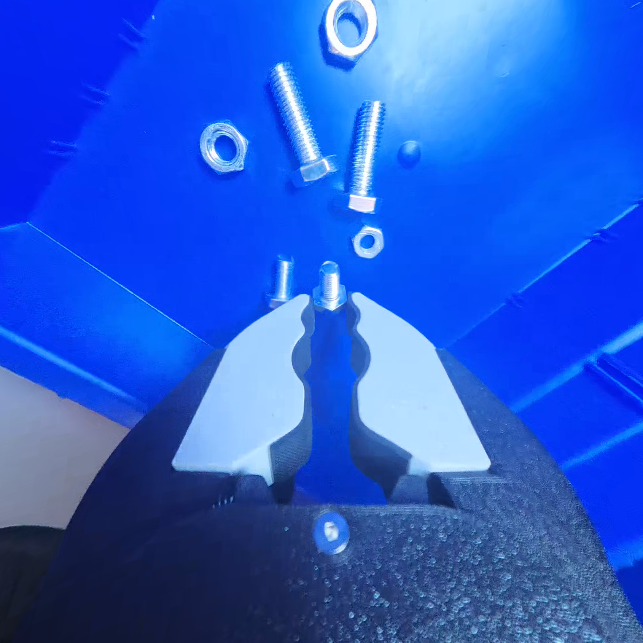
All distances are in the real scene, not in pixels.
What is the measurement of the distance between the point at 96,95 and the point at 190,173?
36 mm

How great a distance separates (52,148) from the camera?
0.111 m

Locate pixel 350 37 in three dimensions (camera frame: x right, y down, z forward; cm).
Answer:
(1.1, -9.9, 10.5)

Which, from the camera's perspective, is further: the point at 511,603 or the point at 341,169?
the point at 341,169

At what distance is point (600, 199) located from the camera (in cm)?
13.6

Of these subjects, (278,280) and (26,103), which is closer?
(26,103)

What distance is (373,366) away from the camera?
0.289ft

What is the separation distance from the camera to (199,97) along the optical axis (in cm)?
11.2

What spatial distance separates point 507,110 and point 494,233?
49 millimetres

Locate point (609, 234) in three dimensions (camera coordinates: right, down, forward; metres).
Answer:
(0.136, -0.041, 0.139)

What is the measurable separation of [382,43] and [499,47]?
4.3 cm

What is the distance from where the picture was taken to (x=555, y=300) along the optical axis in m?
0.140

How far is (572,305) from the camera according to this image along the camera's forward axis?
133mm

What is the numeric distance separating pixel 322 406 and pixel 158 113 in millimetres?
158

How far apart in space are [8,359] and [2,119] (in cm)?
7.3

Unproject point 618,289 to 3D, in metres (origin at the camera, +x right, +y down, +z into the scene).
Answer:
(0.123, -0.013, 0.122)

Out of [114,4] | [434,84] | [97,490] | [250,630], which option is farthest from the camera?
[434,84]

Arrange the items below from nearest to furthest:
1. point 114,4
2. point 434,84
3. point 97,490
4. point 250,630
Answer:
point 250,630
point 97,490
point 114,4
point 434,84

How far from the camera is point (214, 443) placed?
0.226 ft

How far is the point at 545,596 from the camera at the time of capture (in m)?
0.042

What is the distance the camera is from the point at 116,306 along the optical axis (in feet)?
0.449

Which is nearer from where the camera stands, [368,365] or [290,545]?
[290,545]

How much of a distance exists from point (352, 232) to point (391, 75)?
2.30 inches
